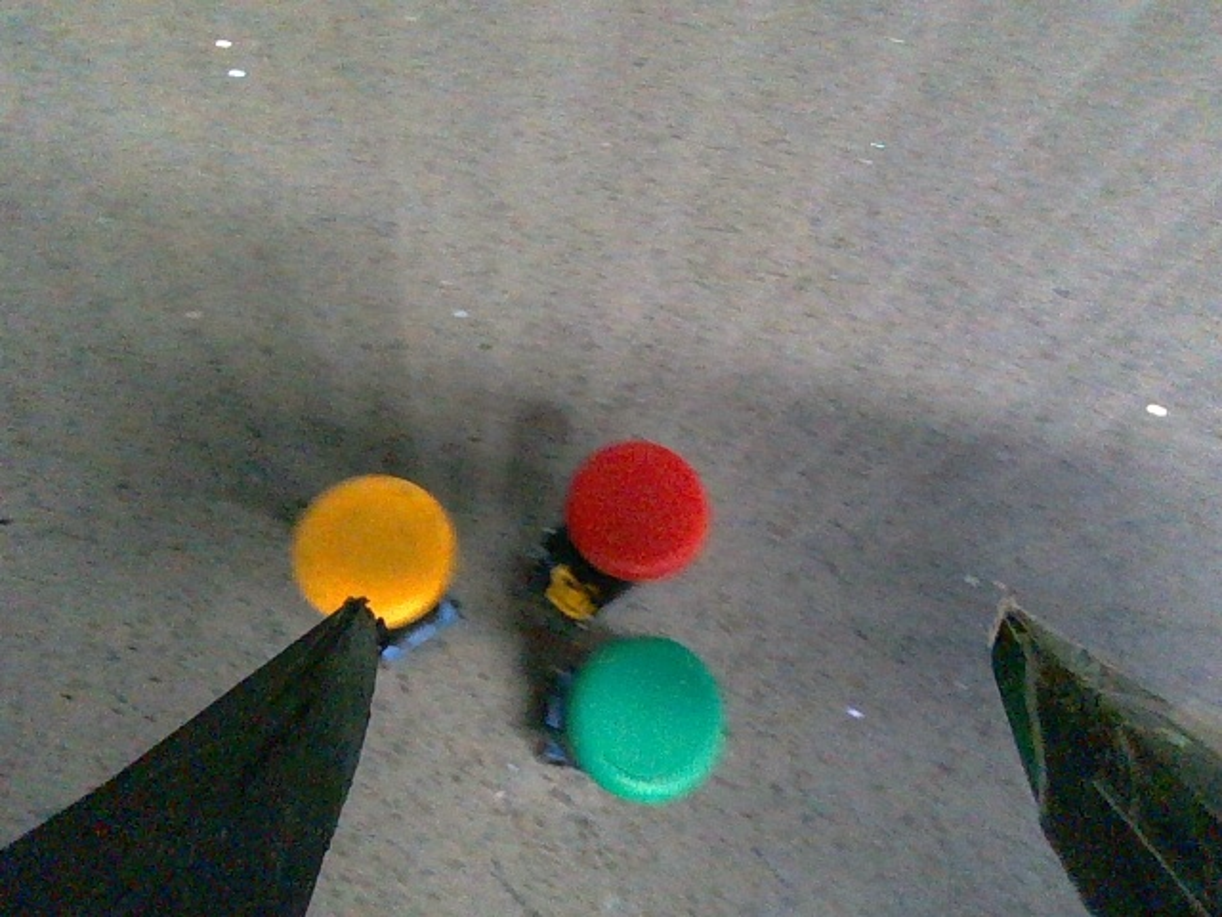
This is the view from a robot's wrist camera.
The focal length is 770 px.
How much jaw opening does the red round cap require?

Roughly 3.6 centimetres.

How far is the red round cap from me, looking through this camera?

I'd estimate 18.9 centimetres.

